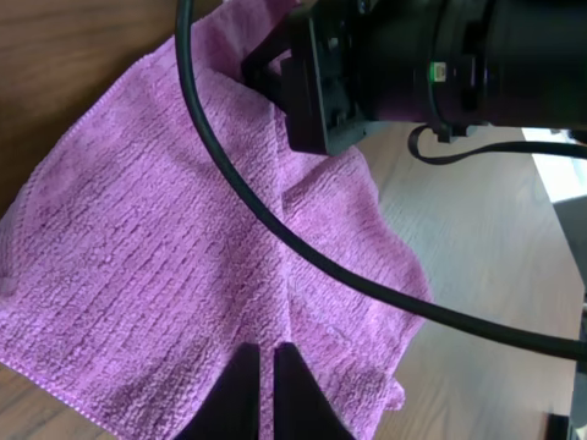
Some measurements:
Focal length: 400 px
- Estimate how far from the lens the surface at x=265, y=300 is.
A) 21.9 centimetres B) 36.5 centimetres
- A
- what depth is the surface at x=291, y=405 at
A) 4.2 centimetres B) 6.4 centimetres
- B
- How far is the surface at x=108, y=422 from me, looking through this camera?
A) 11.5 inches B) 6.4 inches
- B
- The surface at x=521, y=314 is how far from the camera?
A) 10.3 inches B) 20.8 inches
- B
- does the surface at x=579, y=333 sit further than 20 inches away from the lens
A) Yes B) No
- A
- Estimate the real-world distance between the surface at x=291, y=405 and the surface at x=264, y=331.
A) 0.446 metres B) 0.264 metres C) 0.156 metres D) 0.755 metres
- C
